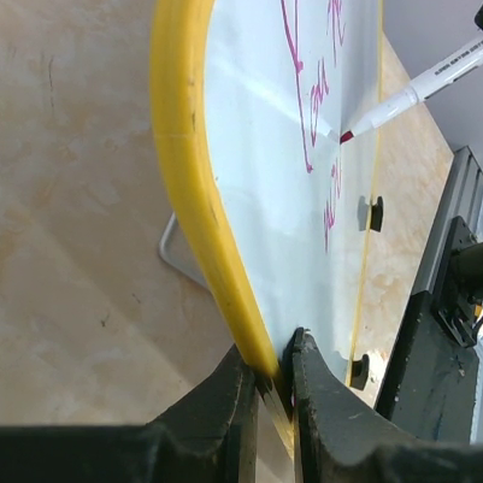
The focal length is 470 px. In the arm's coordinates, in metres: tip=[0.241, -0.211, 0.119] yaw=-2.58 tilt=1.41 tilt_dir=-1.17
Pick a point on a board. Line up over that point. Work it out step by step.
Board: at (260, 81)
Spot straight below the gripper: (119, 403)
Error right in the picture ≈ -0.053 m, ignoring height (the point only appears right of the landing spot because of the viewpoint)
Error up in the picture ≈ 0.028 m
Picture right, in the arm's axes = (cos(yaw), sin(yaw)) = (cos(-2.58), sin(-2.58)) = (-0.846, -0.533)
Picture up, in the arm's axes = (-sin(yaw), cos(yaw)) = (0.533, -0.846)
Move = error right · picture right + error up · picture up = -0.053 · (-0.846, -0.533) + 0.028 · (0.533, -0.846) = (0.060, 0.005) m
Goal = tip + move = (0.241, -0.211) + (0.060, 0.005) = (0.301, -0.206) m
Distance to move = √(0.060² + 0.005²) = 0.060 m
Lined up before moving (within 0.02 m)? 0.060 ≥ 0.02, so no
